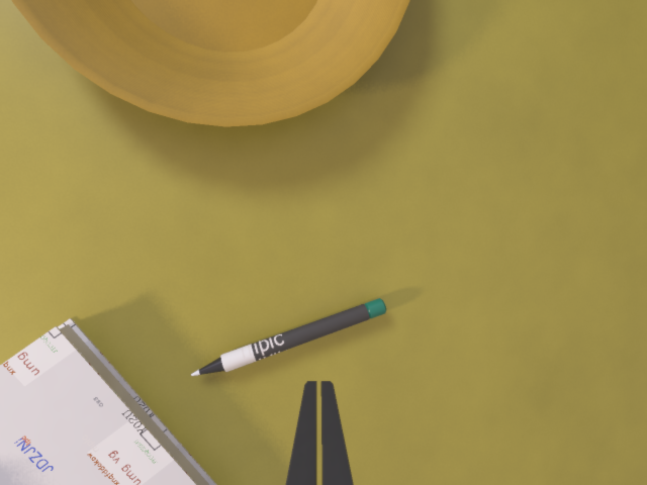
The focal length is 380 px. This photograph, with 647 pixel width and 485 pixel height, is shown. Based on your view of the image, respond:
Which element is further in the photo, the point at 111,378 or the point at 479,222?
the point at 479,222

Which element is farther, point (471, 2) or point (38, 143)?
point (471, 2)

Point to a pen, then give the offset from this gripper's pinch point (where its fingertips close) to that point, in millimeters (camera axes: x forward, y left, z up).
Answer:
(294, 337), offset (92, 12, -11)

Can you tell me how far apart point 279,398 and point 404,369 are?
0.07 m

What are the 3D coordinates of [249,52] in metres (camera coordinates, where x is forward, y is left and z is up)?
(0.171, 0.033, 0.085)

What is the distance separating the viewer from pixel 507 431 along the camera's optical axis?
0.21 metres

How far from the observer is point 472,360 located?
0.679 ft

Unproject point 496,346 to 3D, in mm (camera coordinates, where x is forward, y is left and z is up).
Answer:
(209, -95, -57)

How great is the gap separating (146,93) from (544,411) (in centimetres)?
25.8

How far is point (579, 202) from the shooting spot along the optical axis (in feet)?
0.70

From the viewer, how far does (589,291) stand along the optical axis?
0.718 feet

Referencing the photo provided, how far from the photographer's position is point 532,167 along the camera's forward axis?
20.7cm

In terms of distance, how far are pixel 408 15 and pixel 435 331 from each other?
6.32 inches

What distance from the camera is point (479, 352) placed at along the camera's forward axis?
0.681 ft

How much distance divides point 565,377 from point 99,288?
9.82 inches

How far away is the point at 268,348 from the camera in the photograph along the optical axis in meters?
0.18

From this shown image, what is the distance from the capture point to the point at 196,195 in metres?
0.17
